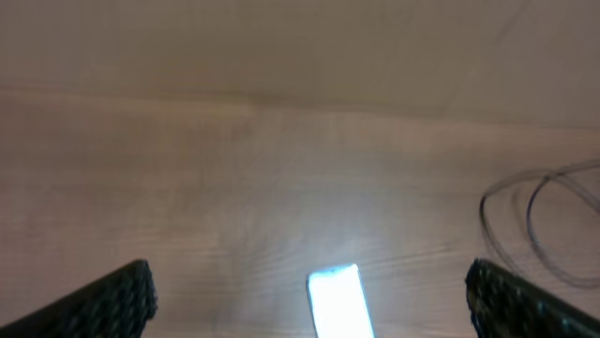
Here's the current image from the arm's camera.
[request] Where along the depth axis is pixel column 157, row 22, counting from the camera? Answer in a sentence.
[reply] Pixel column 157, row 22 has a depth from the camera of 0.432 m.
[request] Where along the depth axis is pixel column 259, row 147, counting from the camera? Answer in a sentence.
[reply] Pixel column 259, row 147 has a depth from the camera of 0.530 m.
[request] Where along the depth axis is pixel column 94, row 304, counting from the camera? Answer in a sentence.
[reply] Pixel column 94, row 304 has a depth from the camera of 0.065 m.
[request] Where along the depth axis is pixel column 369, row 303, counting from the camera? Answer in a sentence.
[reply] Pixel column 369, row 303 has a depth from the camera of 0.436 m.
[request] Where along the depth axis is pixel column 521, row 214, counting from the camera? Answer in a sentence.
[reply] Pixel column 521, row 214 has a depth from the camera of 0.524 m.
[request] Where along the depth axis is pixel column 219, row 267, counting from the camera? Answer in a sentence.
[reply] Pixel column 219, row 267 has a depth from the camera of 0.438 m.
